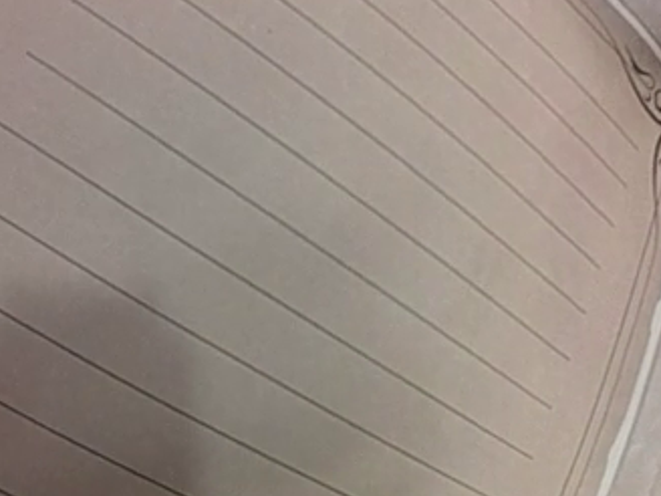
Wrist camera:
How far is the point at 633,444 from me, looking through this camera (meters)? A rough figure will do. 0.16 m.
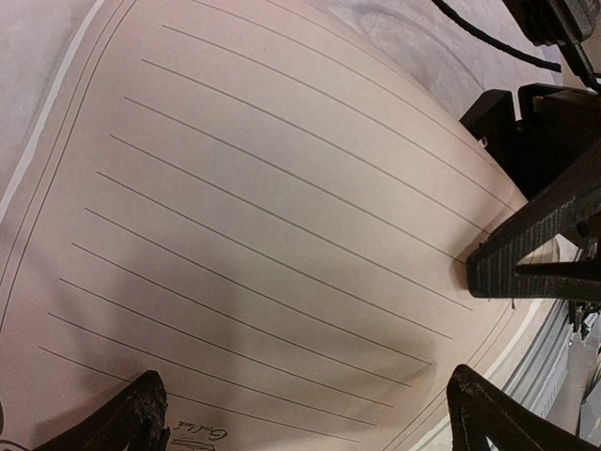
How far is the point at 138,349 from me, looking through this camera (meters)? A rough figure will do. 0.09 m.
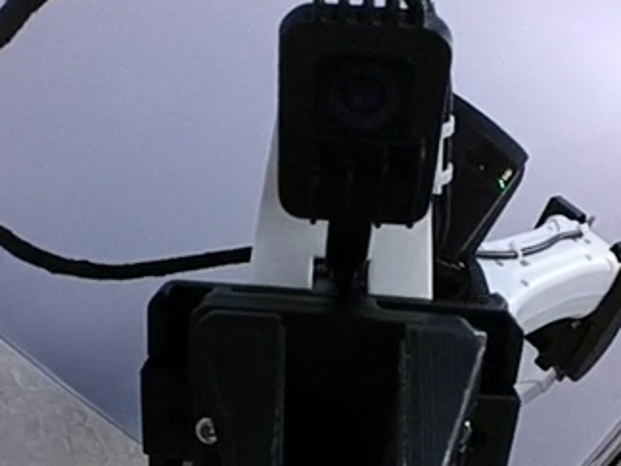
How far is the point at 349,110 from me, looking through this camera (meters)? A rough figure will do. 0.14 m.
